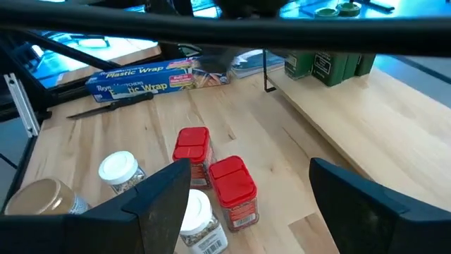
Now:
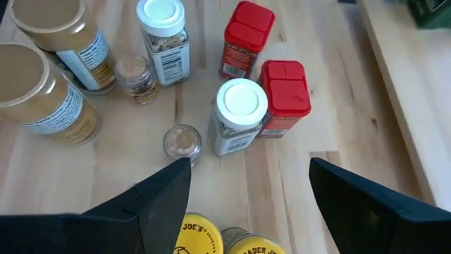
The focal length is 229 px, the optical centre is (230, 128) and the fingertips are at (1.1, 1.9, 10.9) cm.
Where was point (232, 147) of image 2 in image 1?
[208, 251]
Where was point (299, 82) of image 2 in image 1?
[240, 171]
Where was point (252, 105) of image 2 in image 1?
[197, 208]
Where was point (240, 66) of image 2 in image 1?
[197, 176]
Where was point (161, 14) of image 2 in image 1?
[116, 167]
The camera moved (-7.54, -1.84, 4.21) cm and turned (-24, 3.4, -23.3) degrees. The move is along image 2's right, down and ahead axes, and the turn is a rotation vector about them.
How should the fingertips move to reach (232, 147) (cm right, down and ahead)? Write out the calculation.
In image 1: (208, 251)
Lens distortion: small
With the camera's turn undone = (208, 251) rotated by (24, -3.4, 23.3) degrees = (173, 129)
Shift in x = 173 − 232 = -59 px
Pixels from centre = 173 − 230 = -57 px
Depth = (focal length × move right − pixels from centre × move ahead) ÷ shift = (229 × (-7.54) − (-57) × 4.21) ÷ (-59) = (-1726.66 − (-239.97)) ÷ (-59) = -1486.69 ÷ (-59) = 25.2 cm
Right of the camera = (x − centre x) × depth ÷ focal length = (232 − 230) × 25.2 ÷ 229 = 0.2 cm
Down from the camera = (y − centre y) × depth ÷ focal length = (147 − 128) × 25.2 ÷ 229 = 2.1 cm
Offset = (right, down, depth) − fingertips = (0.2, 2.1, 25.2) − (1.1, 1.9, 10.9) = (-0.9, 0.2, 14.3) cm
If I closed now, would that point be between the fingertips? no
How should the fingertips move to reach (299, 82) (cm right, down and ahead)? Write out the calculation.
In image 1: (240, 171)
Lens distortion: small
With the camera's turn undone = (240, 171) rotated by (24, -3.4, 23.3) degrees = (228, 74)
Shift in x = 228 − 299 = -71 px
Pixels from centre = 228 − 230 = -2 px
Depth = (focal length × move right − pixels from centre × move ahead) ÷ shift = (229 × (-7.54) − (-2) × 4.21) ÷ (-71) = (-1726.66 − (-8.42)) ÷ (-71) = -1718.24 ÷ (-71) = 24.2 cm
Right of the camera = (x − centre x) × depth ÷ focal length = (299 − 230) × 24.2 ÷ 229 = 7.3 cm
Down from the camera = (y − centre y) × depth ÷ focal length = (82 − 128) × 24.2 ÷ 229 = -4.9 cm
Offset = (right, down, depth) − fingertips = (7.3, -4.9, 24.2) − (1.1, 1.9, 10.9) = (6.2, -6.8, 13.3) cm
If I closed now, would that point be between the fingertips? no
